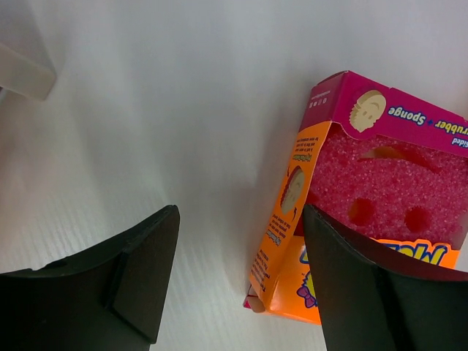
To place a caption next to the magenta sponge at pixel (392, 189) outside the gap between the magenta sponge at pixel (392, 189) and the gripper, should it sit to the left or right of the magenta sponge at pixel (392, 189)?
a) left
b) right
b

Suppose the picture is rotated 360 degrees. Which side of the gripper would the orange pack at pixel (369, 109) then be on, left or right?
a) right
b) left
a

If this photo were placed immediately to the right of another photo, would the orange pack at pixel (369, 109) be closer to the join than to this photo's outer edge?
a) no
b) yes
a

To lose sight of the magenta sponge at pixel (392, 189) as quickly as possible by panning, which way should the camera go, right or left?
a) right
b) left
b

